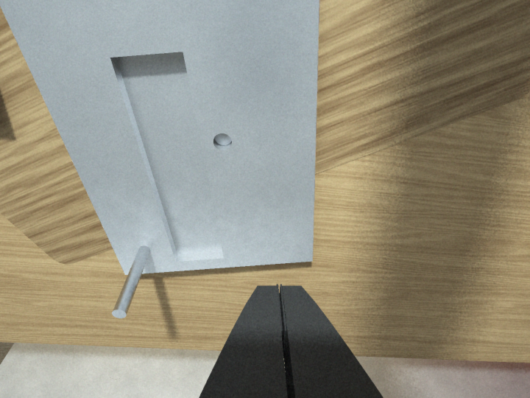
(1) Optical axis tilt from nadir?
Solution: around 35 degrees
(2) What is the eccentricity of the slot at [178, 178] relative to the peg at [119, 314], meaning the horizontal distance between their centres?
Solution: around 7.6 centimeters
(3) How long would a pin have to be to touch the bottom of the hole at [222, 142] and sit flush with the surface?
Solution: around 0.8 centimeters
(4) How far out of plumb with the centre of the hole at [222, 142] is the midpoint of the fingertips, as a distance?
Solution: around 3.2 centimeters
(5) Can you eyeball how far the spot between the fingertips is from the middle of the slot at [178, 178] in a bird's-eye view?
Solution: around 6.3 centimeters
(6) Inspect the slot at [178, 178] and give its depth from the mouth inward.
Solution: around 0.8 centimeters
